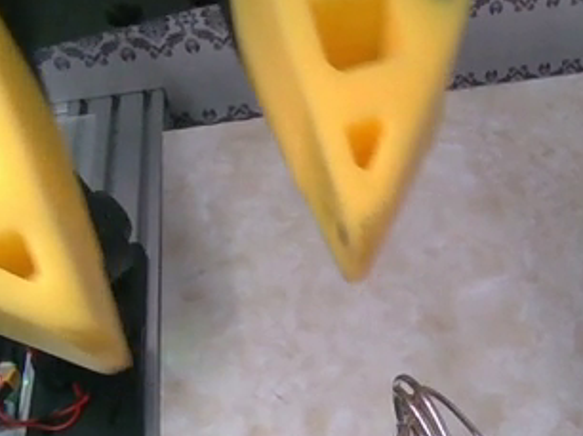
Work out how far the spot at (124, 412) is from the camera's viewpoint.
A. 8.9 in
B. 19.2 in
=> B
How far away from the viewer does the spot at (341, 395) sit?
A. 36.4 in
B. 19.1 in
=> B
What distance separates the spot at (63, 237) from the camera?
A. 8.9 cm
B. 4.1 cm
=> A
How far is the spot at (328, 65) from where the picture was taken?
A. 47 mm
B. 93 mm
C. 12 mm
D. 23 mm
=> B
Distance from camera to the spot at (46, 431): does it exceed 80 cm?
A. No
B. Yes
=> A
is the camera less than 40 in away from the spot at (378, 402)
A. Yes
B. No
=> A
